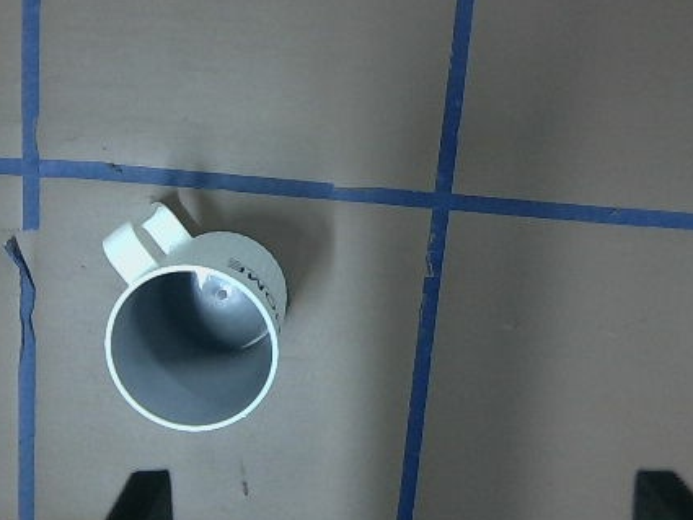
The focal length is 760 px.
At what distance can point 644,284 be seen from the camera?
0.46m

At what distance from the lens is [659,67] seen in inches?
16.73

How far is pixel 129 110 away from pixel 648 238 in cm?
31.2

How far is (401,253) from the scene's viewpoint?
0.45 metres

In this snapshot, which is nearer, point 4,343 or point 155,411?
point 155,411

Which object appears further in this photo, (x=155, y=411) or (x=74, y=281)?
(x=74, y=281)

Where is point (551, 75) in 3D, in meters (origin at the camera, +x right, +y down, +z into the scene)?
(0.117, -0.105, 0.426)

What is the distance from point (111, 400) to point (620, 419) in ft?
1.03

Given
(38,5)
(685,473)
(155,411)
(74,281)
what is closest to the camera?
(155,411)

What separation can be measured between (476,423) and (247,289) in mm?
196

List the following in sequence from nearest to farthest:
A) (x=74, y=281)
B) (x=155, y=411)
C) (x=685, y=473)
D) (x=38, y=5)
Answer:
(x=155, y=411) < (x=38, y=5) < (x=74, y=281) < (x=685, y=473)

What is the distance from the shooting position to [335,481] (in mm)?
486

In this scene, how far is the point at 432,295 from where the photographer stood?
1.499 ft

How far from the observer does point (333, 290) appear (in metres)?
0.46

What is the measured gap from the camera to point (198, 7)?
0.42 m

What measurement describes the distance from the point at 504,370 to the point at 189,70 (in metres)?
0.26

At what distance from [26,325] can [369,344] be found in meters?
0.21

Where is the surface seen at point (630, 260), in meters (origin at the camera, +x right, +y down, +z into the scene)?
(0.168, 0.000, 0.452)

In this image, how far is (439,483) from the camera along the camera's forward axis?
486 mm

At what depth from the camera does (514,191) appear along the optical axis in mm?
442

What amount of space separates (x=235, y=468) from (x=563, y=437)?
8.10 inches

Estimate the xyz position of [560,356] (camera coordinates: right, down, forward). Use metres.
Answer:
(0.130, 0.058, 0.466)

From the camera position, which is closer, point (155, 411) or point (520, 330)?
point (155, 411)
